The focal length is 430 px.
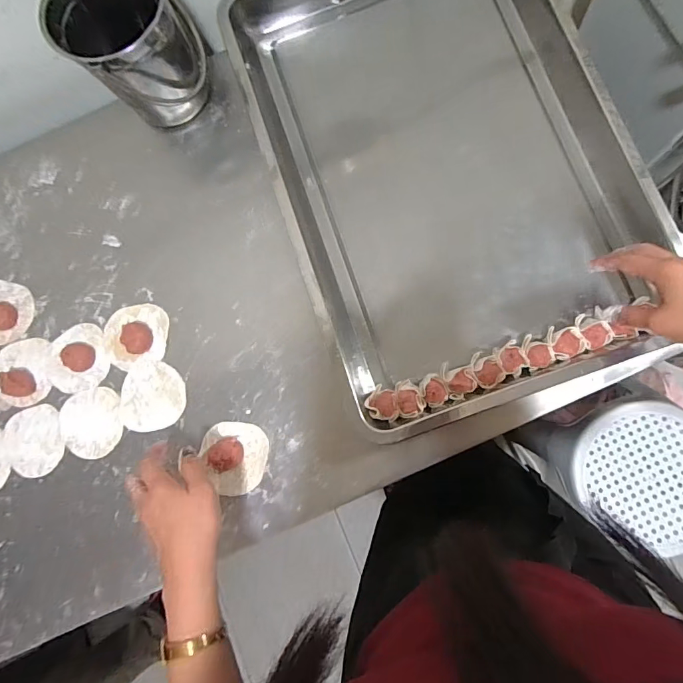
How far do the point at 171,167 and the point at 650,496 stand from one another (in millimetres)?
943

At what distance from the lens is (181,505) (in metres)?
0.42

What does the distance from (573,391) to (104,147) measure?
67.2 centimetres

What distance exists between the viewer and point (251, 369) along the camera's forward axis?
1.757ft

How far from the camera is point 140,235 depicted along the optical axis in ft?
1.92

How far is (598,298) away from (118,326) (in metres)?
0.58

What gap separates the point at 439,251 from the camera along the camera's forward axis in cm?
51.3

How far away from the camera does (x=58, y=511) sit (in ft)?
1.83

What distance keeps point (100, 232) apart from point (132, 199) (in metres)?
0.06

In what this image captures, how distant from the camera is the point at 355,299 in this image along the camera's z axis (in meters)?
0.52

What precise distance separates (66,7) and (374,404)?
555mm

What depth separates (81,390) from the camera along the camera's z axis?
1.869 feet

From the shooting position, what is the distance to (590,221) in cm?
47.9

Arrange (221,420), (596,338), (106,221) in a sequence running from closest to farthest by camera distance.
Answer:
(596,338), (221,420), (106,221)

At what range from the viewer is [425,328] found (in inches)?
20.09

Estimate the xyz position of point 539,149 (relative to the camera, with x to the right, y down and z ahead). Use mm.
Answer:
(248, -241, 509)

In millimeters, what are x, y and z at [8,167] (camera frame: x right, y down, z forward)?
(-436, -233, 621)

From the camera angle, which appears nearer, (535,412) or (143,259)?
(535,412)

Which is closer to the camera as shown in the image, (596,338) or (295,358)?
(596,338)

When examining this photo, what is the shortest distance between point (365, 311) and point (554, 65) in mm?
374

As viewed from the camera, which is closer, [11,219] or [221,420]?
[221,420]

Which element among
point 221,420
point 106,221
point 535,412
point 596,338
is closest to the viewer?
point 596,338

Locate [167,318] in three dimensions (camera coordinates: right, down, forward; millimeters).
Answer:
(-211, -30, 564)
